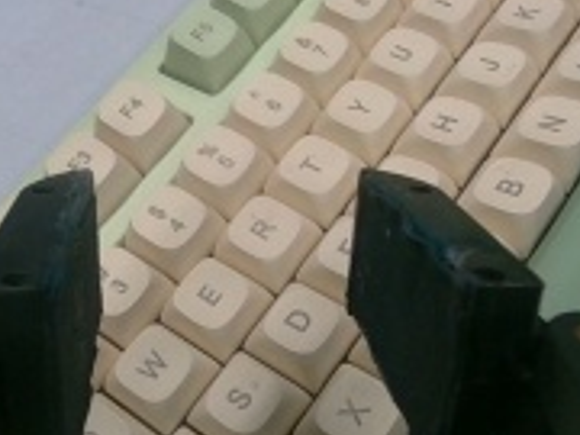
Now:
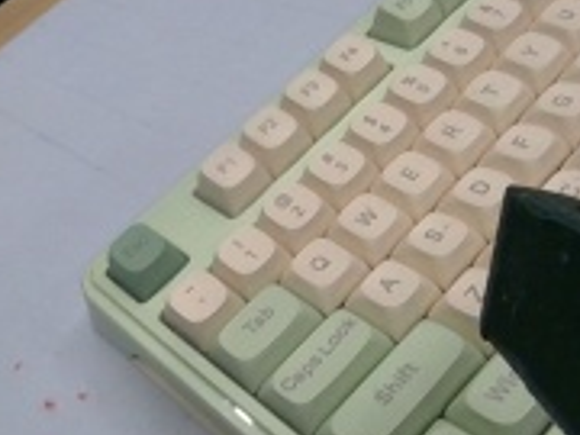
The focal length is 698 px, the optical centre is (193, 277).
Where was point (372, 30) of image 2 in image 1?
[164, 66]
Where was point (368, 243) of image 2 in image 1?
[155, 408]
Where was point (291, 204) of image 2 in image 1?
hidden
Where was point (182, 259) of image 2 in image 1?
out of view
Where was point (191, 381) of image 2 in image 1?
out of view
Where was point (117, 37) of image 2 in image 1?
out of view
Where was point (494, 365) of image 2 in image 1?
out of view
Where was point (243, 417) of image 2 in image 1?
out of view
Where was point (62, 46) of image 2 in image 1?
out of view
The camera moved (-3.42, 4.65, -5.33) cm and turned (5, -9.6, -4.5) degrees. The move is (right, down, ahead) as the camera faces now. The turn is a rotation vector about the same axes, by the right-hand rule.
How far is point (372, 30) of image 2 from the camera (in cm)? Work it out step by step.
In image 1: (164, 66)
Lens distortion: small
Corrected for the turn = (164, 66) rotated by (-5, 9.6, 4.5) degrees = (295, 132)
Parallax in y = 132 - 30 = 102 px
Pixels from centre = 132 - 277 = -145 px
Depth = (focal length · move down - pixels from centre · move ahead) / parallax = (698 · 4.65 - (-145) · (-5.33)) / 102 = (3245.7 - 772.85) / 102 = 2472.85 / 102 = 24.2 cm
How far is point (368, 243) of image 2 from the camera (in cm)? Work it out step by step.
In image 1: (155, 408)
Lens distortion: small
Corrected for the turn = (155, 408) rotated by (-5, 9.6, 4.5) degrees = (260, 474)
Parallax in y = 474 - 243 = 231 px
Pixels from centre = 474 - 277 = 197 px
Depth = (focal length · move down - pixels from centre · move ahead) / parallax = (698 · 4.65 - 197 · (-5.33)) / 231 = (3245.7 - (-1050.01)) / 231 = 4295.71 / 231 = 18.6 cm
